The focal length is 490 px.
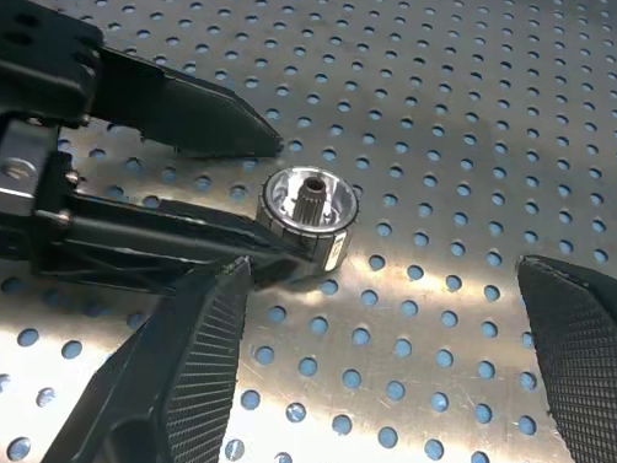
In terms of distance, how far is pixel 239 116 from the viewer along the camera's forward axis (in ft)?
0.67

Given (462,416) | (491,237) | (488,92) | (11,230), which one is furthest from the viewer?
(488,92)

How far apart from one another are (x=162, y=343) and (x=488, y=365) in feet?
0.51

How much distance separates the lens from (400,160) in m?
0.24

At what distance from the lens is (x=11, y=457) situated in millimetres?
159

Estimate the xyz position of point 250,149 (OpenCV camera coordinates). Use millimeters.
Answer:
(-26, -37, 218)

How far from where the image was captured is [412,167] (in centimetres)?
23.8

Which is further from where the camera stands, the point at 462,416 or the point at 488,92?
the point at 488,92

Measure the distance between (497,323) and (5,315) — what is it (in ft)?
0.62

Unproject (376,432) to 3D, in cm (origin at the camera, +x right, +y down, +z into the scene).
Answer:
(2.5, 7.2, 17.4)

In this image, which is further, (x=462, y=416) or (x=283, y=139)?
(x=283, y=139)

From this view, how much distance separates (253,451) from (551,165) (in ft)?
0.67

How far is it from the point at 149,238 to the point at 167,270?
0.041 feet

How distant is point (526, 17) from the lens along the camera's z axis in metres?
0.32

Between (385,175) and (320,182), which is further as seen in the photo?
(385,175)

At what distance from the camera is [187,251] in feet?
0.47

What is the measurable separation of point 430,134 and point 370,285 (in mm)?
96

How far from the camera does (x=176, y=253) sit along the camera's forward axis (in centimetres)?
14.0

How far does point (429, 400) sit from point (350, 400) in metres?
0.03

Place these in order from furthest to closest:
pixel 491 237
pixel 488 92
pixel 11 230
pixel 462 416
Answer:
pixel 488 92
pixel 491 237
pixel 462 416
pixel 11 230

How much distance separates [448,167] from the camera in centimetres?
24.1

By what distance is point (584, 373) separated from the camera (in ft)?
0.25

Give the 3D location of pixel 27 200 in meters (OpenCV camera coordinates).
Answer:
(-0.066, -0.007, 0.116)
